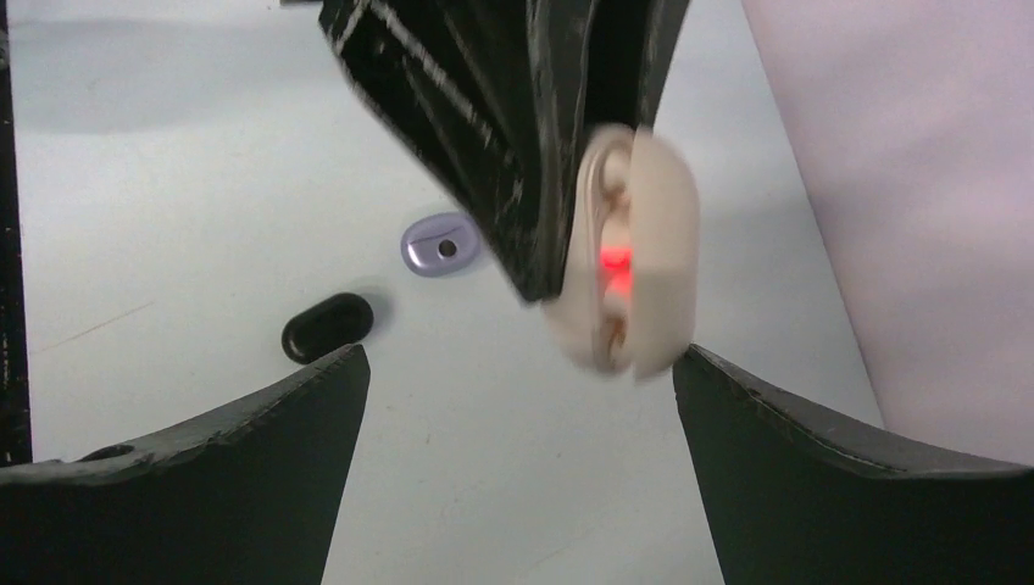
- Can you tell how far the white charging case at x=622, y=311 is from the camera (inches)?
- The depth is 5.1 inches.
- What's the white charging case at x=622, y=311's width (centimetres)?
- 3.1 centimetres or so.
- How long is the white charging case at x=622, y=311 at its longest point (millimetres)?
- About 60 millimetres, I think.
